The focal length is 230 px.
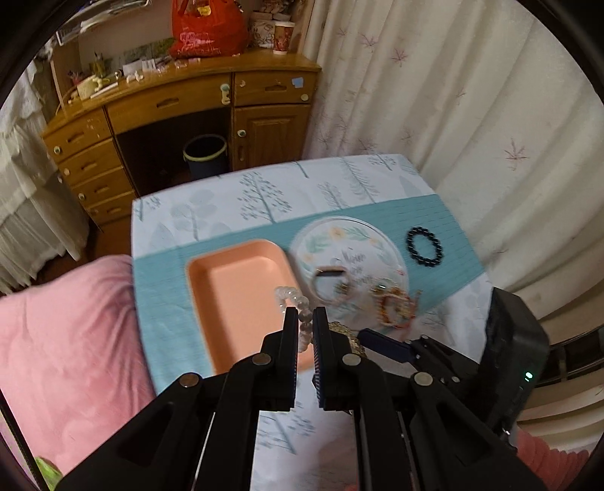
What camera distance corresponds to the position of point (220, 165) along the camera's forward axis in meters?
1.08

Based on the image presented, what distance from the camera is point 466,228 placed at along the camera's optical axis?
1.502ft

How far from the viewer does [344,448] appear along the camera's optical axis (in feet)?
0.76

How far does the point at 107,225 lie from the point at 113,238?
92 millimetres

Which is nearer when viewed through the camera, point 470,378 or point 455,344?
point 470,378

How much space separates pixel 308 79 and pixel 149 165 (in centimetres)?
94.0

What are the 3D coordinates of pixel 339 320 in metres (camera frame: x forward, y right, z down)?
(0.319, 0.055, 0.092)

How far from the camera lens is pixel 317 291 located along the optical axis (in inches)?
13.21

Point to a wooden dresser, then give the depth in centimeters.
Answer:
[181,125], 98.6 centimeters

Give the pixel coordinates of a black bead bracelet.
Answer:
[424, 247]

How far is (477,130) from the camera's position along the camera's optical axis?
33.6cm

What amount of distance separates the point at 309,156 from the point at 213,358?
1.01 meters

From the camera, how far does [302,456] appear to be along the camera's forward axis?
0.722 feet

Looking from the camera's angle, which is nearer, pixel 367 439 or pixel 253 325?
pixel 367 439

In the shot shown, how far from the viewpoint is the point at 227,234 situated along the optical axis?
13.93 inches

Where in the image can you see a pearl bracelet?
(295,300)

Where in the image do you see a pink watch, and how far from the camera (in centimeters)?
[328,281], 34.4 centimeters

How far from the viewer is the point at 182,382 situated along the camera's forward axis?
0.06 metres

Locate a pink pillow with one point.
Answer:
(63,340)

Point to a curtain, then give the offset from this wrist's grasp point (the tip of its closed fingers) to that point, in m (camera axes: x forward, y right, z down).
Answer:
(453, 113), offset (0.265, 0.372, -0.384)

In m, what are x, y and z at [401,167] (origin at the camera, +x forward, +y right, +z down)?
(0.527, 0.260, -0.227)

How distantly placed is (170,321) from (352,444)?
0.30 meters

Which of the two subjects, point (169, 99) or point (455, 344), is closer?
point (455, 344)
